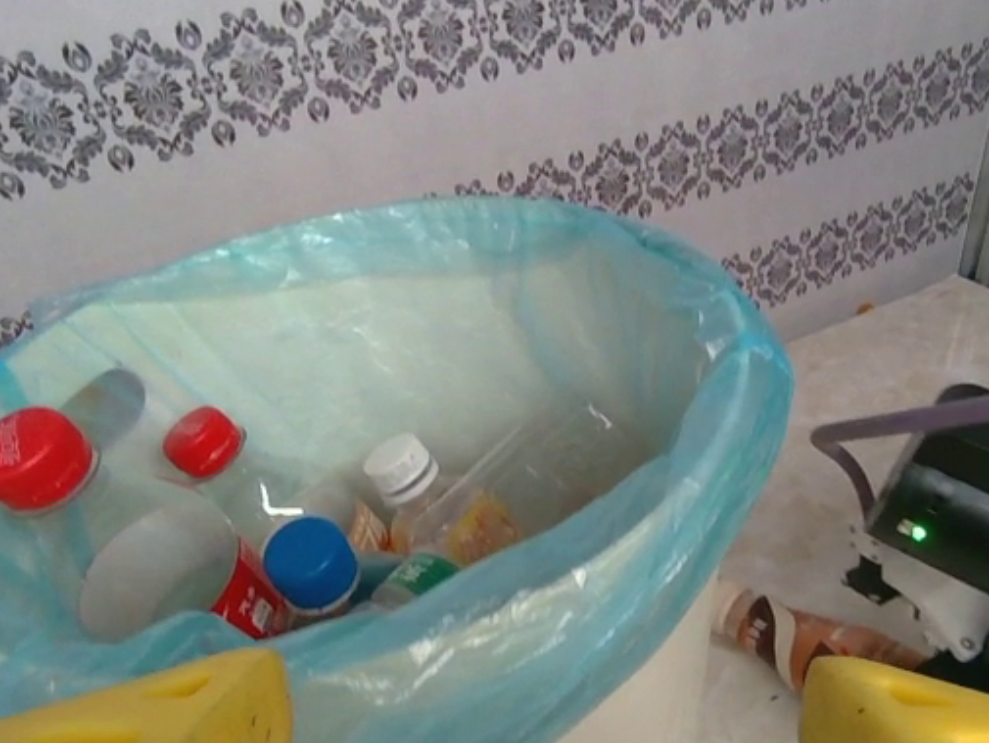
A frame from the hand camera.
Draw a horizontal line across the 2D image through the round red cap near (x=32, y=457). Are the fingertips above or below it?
The fingertips appear below the round red cap near (x=32, y=457) in the 2D image.
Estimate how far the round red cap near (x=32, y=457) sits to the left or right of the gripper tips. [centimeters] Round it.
About 15 cm left, I think.
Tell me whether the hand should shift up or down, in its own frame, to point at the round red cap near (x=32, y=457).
Move down.
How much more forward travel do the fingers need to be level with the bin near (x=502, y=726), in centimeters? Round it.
Estimated 5 cm.
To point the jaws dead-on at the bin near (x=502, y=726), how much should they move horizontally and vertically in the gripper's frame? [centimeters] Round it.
The gripper should go 1 cm left and 6 cm down.
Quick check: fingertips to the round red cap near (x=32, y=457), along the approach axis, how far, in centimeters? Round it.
Estimated 13 cm.
